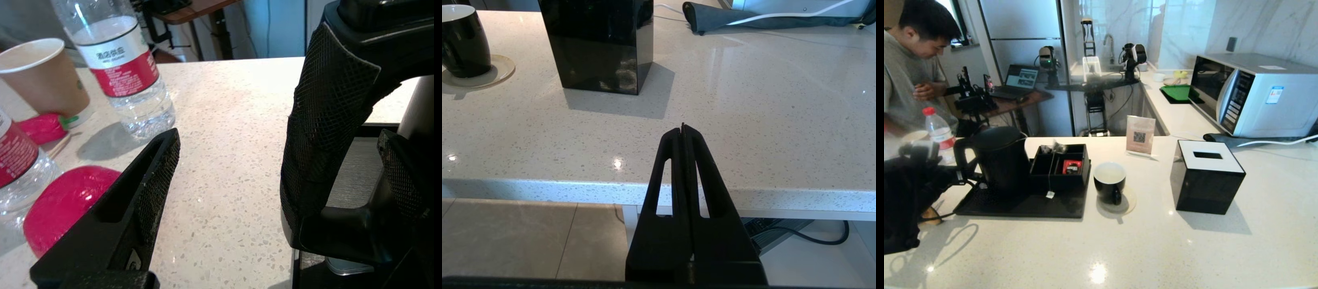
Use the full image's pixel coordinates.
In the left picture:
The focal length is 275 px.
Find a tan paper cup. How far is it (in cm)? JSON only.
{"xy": [40, 75], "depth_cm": 30.7}
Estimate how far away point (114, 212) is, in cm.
8.1
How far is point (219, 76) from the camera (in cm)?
42.0
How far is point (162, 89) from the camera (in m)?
0.318
